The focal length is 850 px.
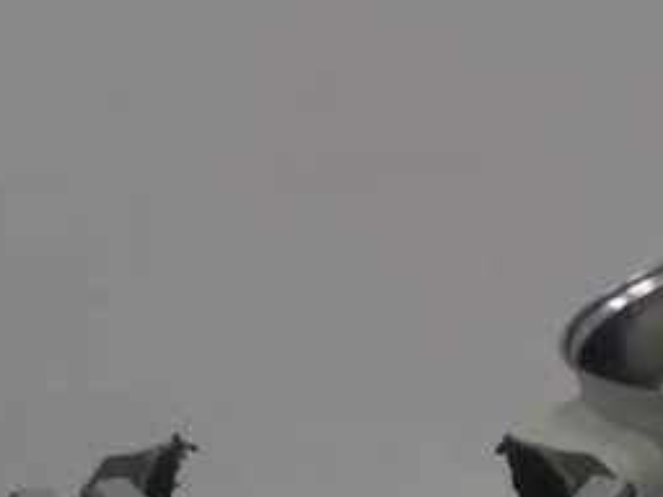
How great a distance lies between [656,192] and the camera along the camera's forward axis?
2.420 feet

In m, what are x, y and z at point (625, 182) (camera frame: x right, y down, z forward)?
(0.248, -0.056, 0.732)

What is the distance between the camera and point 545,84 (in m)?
0.711

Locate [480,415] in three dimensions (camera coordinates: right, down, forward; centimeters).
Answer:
(12.8, 14.4, 73.9)

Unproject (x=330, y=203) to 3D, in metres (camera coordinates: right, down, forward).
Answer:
(-0.002, -0.037, 0.695)

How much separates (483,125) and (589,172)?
101 millimetres

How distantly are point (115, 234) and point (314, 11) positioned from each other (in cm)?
23.6

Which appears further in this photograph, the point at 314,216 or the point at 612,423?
the point at 314,216

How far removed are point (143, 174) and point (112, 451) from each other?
22.8 cm

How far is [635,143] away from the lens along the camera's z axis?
729mm

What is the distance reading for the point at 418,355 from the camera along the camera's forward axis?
28.47 inches

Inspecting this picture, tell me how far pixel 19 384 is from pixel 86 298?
3.47 inches

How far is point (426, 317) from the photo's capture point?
720 millimetres

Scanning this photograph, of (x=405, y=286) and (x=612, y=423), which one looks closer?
(x=612, y=423)

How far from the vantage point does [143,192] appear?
669 millimetres

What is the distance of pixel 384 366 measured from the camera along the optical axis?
720 mm

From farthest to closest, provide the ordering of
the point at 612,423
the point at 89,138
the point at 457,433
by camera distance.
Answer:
1. the point at 457,433
2. the point at 89,138
3. the point at 612,423

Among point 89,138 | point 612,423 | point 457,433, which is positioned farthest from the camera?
point 457,433

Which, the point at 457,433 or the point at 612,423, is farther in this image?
the point at 457,433

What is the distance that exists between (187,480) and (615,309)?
39.7 centimetres

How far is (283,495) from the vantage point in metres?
0.720

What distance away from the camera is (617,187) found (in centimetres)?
73.2

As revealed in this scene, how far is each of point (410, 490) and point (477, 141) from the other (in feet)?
0.996
